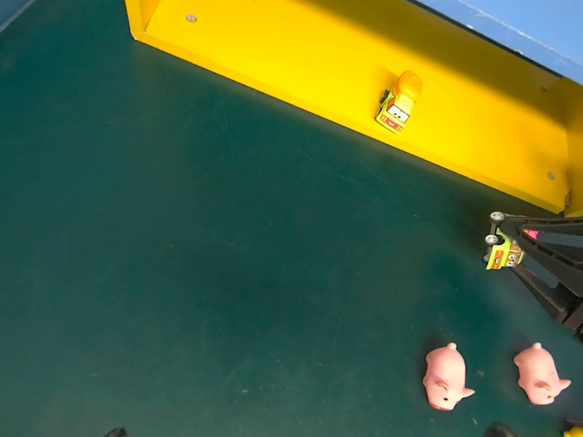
In the camera's view, would moving the gripper a little to the right bring it sideways nearer to the pig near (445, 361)?
yes

To make more packing room between the gripper and the pig, which direction should the pig be pushed, as seen from the camera, right or left?
right

